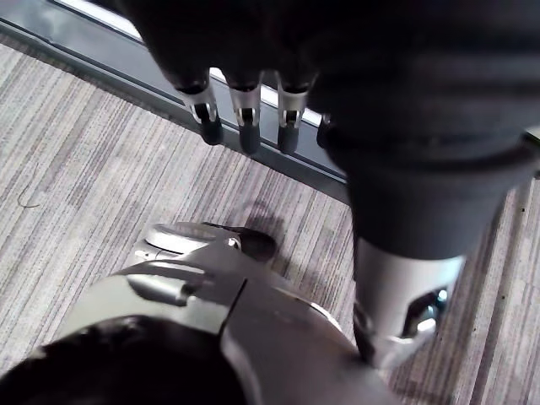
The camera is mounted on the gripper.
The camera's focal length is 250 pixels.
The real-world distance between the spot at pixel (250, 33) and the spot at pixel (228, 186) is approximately 50.2 cm.
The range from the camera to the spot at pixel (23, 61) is 54.4 cm.
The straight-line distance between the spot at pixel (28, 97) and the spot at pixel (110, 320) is 71.1 cm.
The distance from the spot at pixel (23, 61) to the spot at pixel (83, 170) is 28.2 cm.
